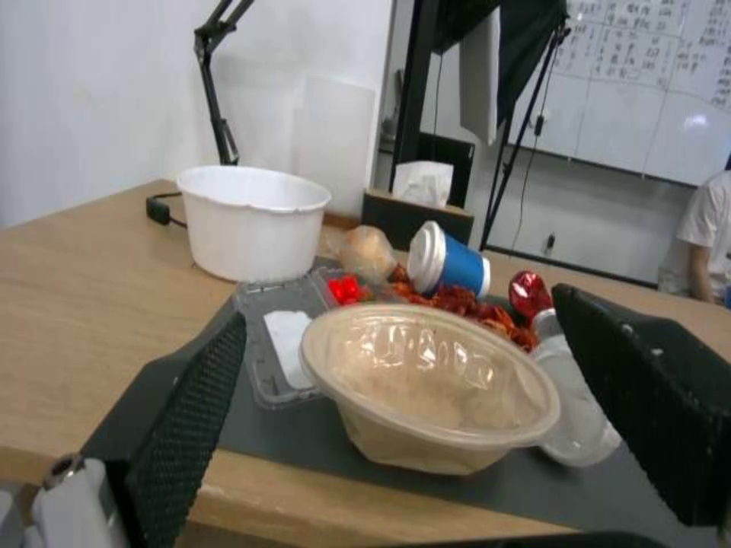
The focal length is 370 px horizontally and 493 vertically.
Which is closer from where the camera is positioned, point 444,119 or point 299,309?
point 299,309

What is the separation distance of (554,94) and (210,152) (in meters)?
2.27

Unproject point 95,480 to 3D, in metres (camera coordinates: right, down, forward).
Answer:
(-0.048, 0.026, 0.064)

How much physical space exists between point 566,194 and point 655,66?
80.1 centimetres

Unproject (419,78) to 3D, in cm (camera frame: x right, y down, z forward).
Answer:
(14.0, -40.5, 98.3)

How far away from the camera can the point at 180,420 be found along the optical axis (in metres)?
0.08

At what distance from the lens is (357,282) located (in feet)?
1.74

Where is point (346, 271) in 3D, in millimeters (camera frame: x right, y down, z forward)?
(-31, -10, 568)

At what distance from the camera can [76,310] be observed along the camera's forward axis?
37.7 cm

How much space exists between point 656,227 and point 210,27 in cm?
340.0

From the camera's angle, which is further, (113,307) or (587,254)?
(587,254)

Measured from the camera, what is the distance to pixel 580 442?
0.983ft

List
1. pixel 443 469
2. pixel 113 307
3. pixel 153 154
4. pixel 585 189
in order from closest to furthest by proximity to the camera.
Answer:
1. pixel 443 469
2. pixel 113 307
3. pixel 153 154
4. pixel 585 189

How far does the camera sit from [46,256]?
458 millimetres

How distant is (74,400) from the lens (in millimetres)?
281

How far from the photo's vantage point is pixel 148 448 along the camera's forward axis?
72 mm

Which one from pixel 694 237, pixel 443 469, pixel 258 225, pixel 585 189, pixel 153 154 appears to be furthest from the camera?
pixel 585 189

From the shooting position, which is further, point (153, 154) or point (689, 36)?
point (689, 36)

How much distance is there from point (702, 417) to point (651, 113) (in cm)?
300.3

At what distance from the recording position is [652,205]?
2855 mm

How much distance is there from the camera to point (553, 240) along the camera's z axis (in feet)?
9.62

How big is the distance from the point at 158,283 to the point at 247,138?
425 millimetres

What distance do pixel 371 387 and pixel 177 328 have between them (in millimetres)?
216
